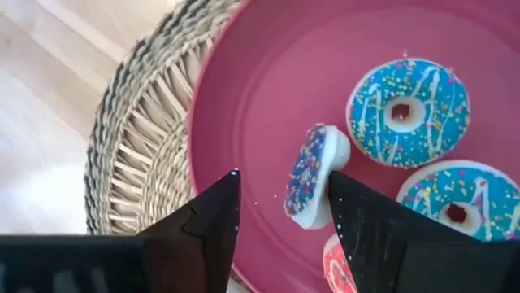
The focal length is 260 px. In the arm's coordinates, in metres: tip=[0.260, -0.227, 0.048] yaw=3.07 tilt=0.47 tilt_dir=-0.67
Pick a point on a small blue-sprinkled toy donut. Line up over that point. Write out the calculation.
Small blue-sprinkled toy donut: at (313, 174)
Spot straight below the gripper: (291, 184)
Error right in the picture ≈ 0.011 m
Error up in the picture ≈ 0.007 m
Picture right, in the arm's axes = (cos(yaw), sin(yaw)) = (cos(3.07), sin(3.07)) = (-0.997, 0.072)
Picture up, in the arm's axes = (-sin(yaw), cos(yaw)) = (-0.072, -0.997)
Move = error right × picture right + error up × picture up = 0.011 × (-0.997, 0.072) + 0.007 × (-0.072, -0.997) = (-0.011, -0.006) m
New position = tip + move = (0.260, -0.227) + (-0.011, -0.006) = (0.249, -0.233) m
Distance to move = √((-0.011)² + (-0.006)²) = 0.013 m
Already lined up (within 0.02 m)? 0.013 < 0.02, so yes
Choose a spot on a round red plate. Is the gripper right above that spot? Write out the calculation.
Round red plate: at (268, 90)
Spot straight below the gripper: (291, 184)
Error right in the picture ≈ -0.022 m
Error up in the picture ≈ 0.046 m
Picture right, in the arm's axes = (cos(yaw), sin(yaw)) = (cos(3.07), sin(3.07)) = (-0.997, 0.072)
Picture up, in the arm's axes = (-sin(yaw), cos(yaw)) = (-0.072, -0.997)
Move = error right × picture right + error up × picture up = -0.022 × (-0.997, 0.072) + 0.046 × (-0.072, -0.997) = (0.019, -0.047) m
New position = tip + move = (0.260, -0.227) + (0.019, -0.047) = (0.279, -0.274) m
Distance to move = √(0.019² + (-0.047)²) = 0.051 m
Lined up (within 0.02 m)? 0.051 ≥ 0.02, so no
